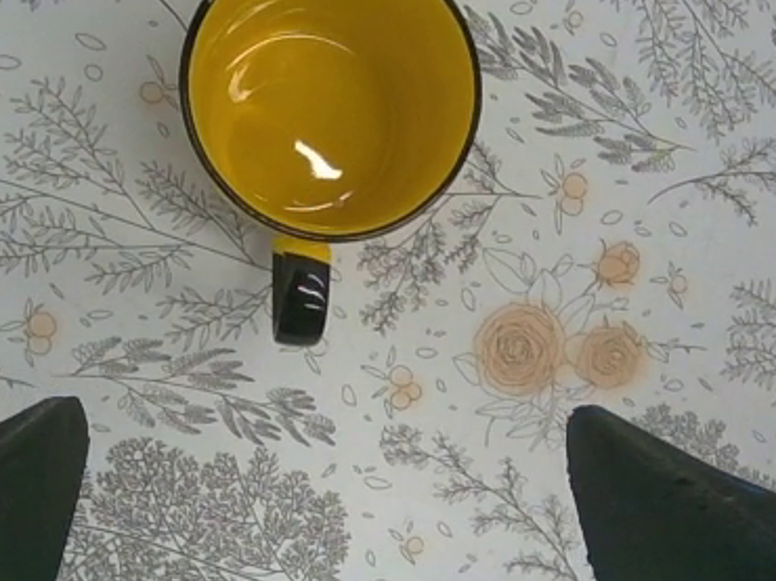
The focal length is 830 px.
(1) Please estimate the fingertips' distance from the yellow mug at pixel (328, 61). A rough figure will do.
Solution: 0.20m, roughly.
